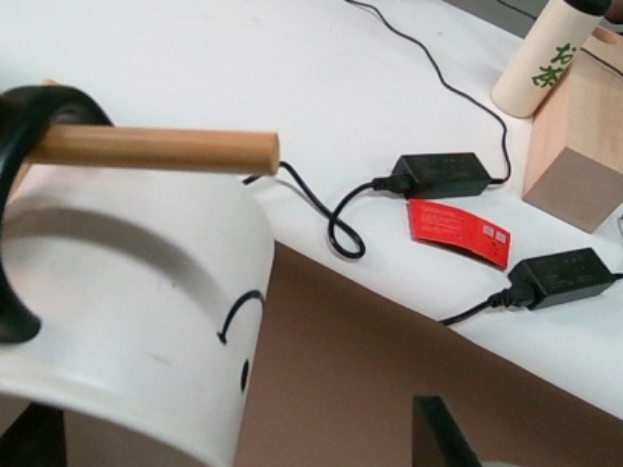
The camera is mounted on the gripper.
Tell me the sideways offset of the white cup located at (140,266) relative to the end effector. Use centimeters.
Left: 2.5 centimeters

